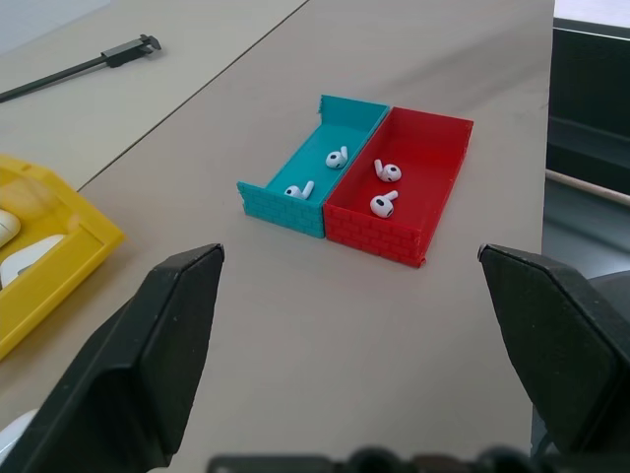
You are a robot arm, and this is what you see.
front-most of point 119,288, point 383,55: Point 119,288
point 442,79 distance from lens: 43.3 cm
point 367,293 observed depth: 24.4 cm
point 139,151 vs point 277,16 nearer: Point 139,151
